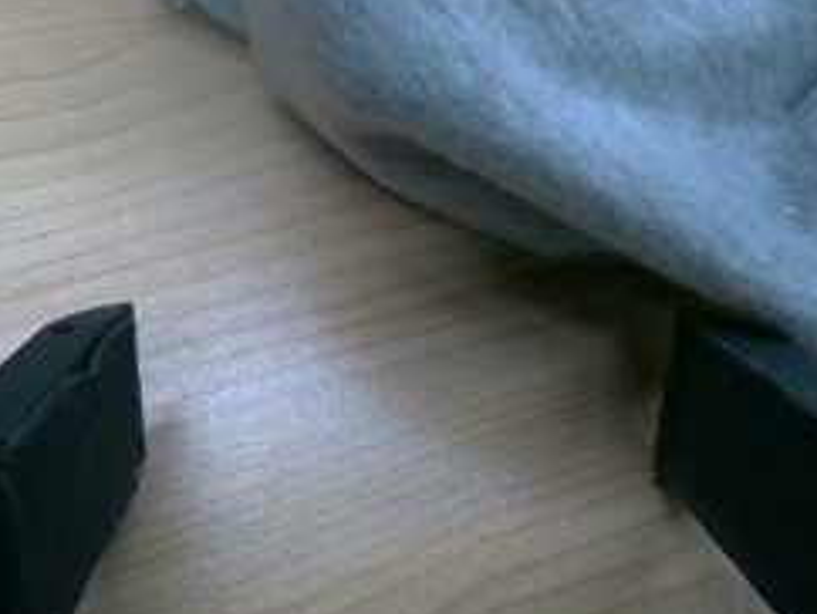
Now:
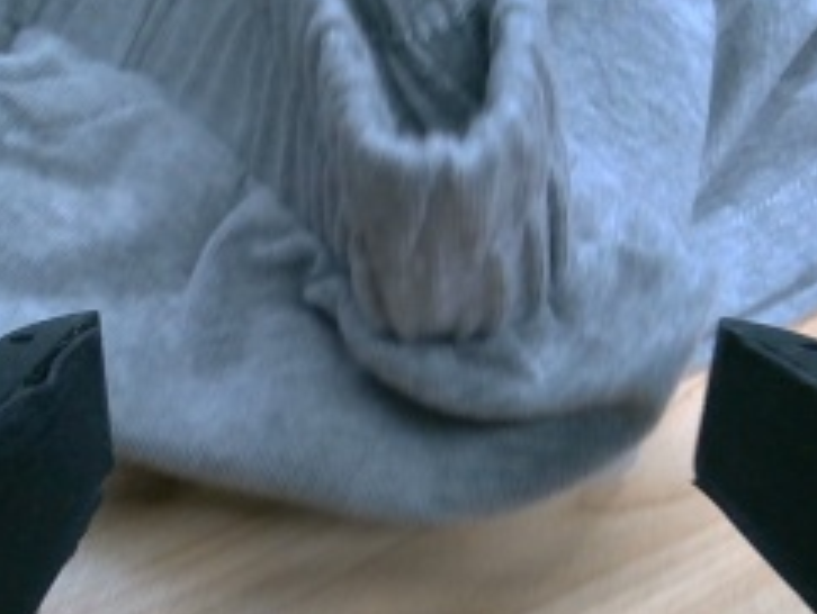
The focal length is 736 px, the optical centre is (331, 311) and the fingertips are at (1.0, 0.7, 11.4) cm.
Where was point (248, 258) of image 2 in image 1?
out of view
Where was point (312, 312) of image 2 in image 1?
out of view
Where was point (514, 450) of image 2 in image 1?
out of view
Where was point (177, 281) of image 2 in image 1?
[771, 112]
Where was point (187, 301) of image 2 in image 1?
[785, 138]
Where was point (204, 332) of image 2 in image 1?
[815, 178]
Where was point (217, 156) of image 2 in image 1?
out of view
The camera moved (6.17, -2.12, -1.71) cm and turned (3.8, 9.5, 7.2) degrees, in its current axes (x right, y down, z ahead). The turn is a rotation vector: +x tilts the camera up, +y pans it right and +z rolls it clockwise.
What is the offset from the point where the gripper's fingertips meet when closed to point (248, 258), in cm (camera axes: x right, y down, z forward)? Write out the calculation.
Match in image 1: out of view, so can't triangulate
Depth ≈ 12.2 cm
Right of the camera = (x - centre x) · depth / focal length = (248 - 331) · 12.2 / 736 = -1.4 cm
Down from the camera = (y - centre y) · depth / focal length = (258 - 311) · 12.2 / 736 = -0.9 cm
Offset = (right, down, depth) - fingertips = (-1.4, -0.9, 12.2) - (1.0, 0.7, 11.4) = (-2.4, -1.6, 0.8) cm
If I closed now, would that point be between the fingertips? maybe
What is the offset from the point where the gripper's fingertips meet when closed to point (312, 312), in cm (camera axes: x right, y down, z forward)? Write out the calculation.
Match in image 1: out of view, so can't triangulate
Depth ≈ 12.4 cm
Right of the camera = (x - centre x) · depth / focal length = (312 - 331) · 12.4 / 736 = -0.3 cm
Down from the camera = (y - centre y) · depth / focal length = (312 - 311) · 12.4 / 736 = 0.0 cm
Offset = (right, down, depth) - fingertips = (-0.3, 0.0, 12.4) - (1.0, 0.7, 11.4) = (-1.3, -0.7, 1.0) cm
If I closed now, would that point be between the fingertips? maybe
